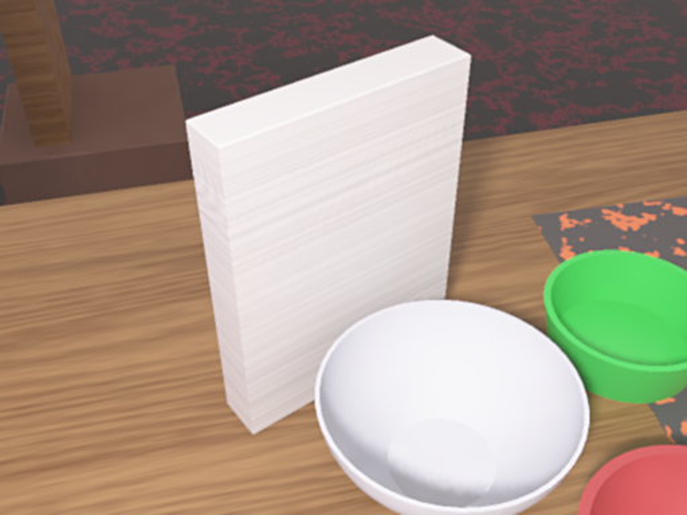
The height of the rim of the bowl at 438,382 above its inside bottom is 4.4 centimetres.
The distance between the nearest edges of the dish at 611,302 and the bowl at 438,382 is 2.7 centimetres.
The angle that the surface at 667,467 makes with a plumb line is 23°.
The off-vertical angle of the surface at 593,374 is 13°.
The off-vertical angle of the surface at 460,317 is 14°.
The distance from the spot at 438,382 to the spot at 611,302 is 11.6 centimetres.
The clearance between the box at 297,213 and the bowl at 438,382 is 0.9 centimetres.
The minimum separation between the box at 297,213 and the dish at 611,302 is 4.6 centimetres.
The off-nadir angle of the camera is 50°.
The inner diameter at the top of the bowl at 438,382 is 10.1 centimetres.
